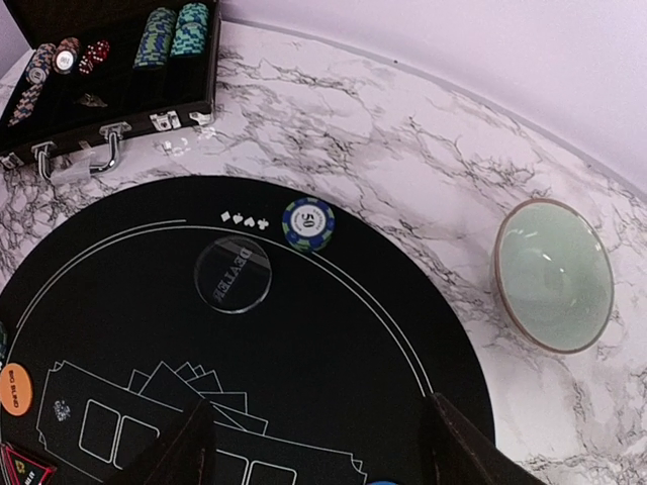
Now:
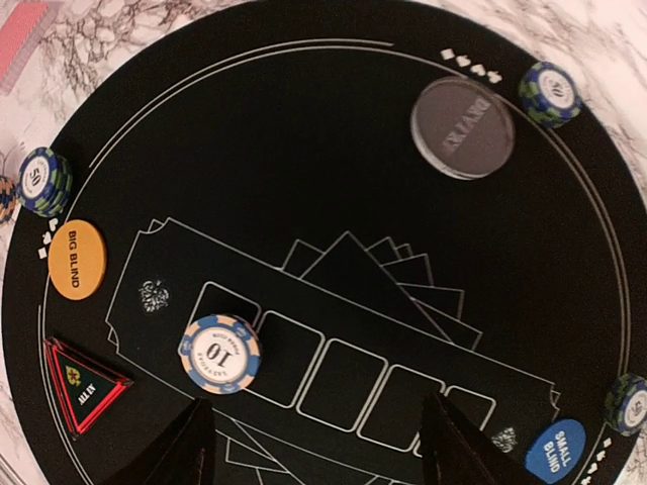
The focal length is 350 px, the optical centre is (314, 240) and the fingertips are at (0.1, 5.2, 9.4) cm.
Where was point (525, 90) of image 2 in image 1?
[284, 229]
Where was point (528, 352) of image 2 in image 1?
[311, 431]
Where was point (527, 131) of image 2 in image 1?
[289, 262]
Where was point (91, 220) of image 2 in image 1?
[21, 363]
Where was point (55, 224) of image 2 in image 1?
[1, 366]
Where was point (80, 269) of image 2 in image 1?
[18, 395]
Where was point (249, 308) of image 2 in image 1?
[113, 415]
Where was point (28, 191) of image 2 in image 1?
out of view
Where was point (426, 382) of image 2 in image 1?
[232, 459]
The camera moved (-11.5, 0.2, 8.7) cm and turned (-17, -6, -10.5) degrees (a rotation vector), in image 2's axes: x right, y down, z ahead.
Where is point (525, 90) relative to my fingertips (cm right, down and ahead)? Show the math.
Match in image 1: (284, 229)
Lens distortion: too large to triangulate
Depth ≈ 17.2 cm
Right of the camera ≈ 12.7 cm
Down from the camera ≈ -9.1 cm
Offset = (right, down, depth) - fingertips = (12.7, -9.1, 17.2) - (0.1, 5.2, 9.4) = (12.6, -14.3, 7.8) cm
Between the fingers? no
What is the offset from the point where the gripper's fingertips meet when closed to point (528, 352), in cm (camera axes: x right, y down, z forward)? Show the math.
Match in image 1: (311, 431)
Lens distortion: too large to triangulate
Depth ≈ 16.7 cm
Right of the camera ≈ 12.2 cm
Down from the camera ≈ 6.4 cm
Offset = (right, down, depth) - fingertips = (12.2, 6.4, 16.7) - (0.1, 5.2, 9.4) = (12.1, 1.2, 7.3) cm
Between the fingers? no
